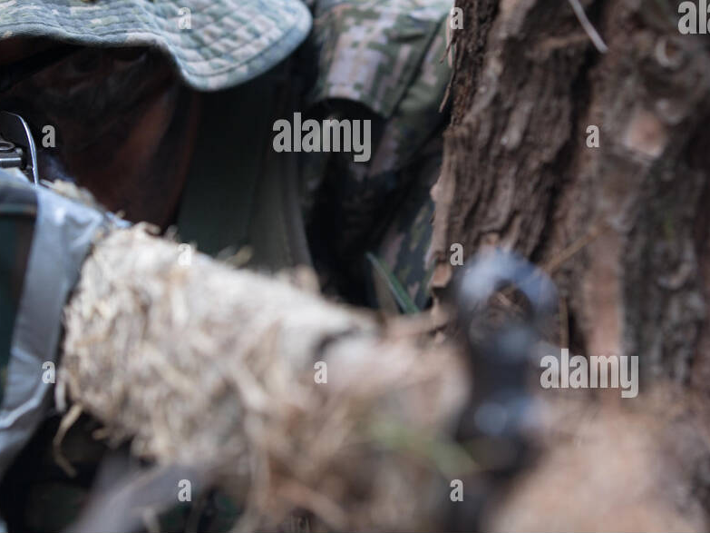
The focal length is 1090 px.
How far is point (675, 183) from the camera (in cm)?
43.9
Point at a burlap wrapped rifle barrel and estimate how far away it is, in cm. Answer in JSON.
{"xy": [262, 386], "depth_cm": 37.2}
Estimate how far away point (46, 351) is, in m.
0.45
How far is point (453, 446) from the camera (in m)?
0.36
